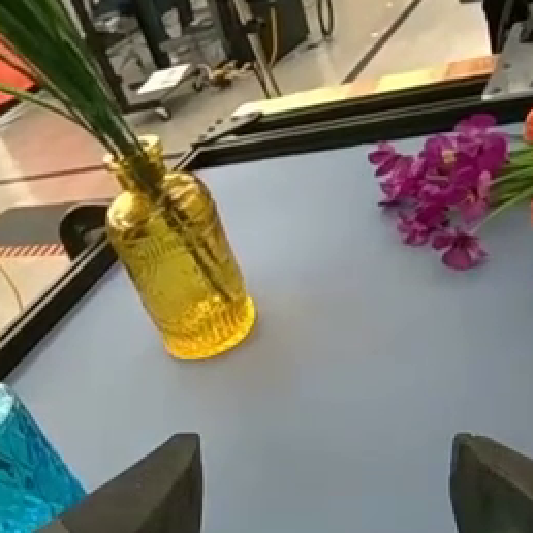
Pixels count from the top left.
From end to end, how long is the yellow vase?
roughly 12.5 cm

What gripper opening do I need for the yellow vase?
roughly 5.9 cm

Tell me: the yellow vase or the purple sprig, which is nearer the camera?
the yellow vase

